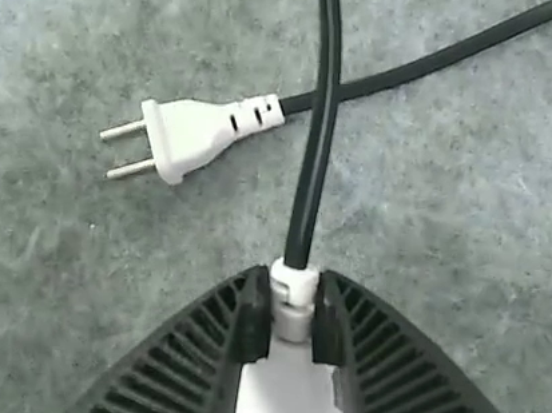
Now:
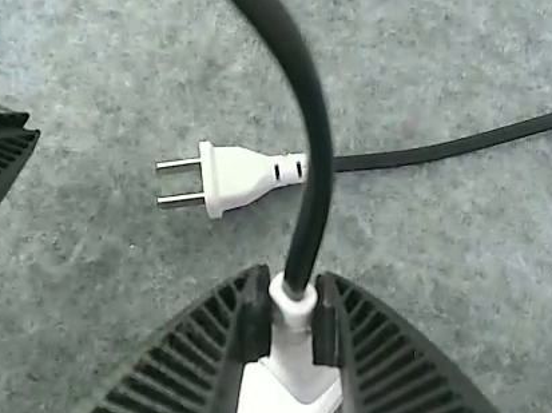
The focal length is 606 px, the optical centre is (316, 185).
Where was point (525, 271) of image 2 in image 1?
[527, 194]
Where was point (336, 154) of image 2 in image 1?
[300, 89]
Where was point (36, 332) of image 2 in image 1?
[8, 331]
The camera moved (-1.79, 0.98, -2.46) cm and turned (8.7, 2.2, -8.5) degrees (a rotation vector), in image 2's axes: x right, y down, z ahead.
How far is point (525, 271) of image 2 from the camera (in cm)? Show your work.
Match in image 1: (527, 194)
Lens distortion: small
Corrected for the turn = (527, 194) rotated by (-8.7, -2.2, 8.5) degrees = (494, 316)
Disparity in y = 316 − 271 = 45 px
Pixels from centre = 316 − 185 = 131 px
Depth = (focal length × move down − pixels from centre × move ahead) ÷ disparity = (606 × 0.98 − 131 × (-2.46)) ÷ 45 = (593.88 − (-322.26)) ÷ 45 = 916.14 ÷ 45 = 20.4 cm
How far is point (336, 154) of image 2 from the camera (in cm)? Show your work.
Match in image 1: (300, 89)
Lens distortion: small
Corrected for the turn = (300, 89) rotated by (-8.7, -2.2, 8.5) degrees = (285, 178)
Disparity in x = 285 − 336 = -51 px
Pixels from centre = 285 − 316 = -31 px
Depth = (focal length × move right − pixels from centre × move ahead) ÷ disparity = (606 × (-1.79) − (-31) × (-2.46)) ÷ (-51) = (-1084.74 − 76.26) ÷ (-51) = -1161 ÷ (-51) = 22.8 cm
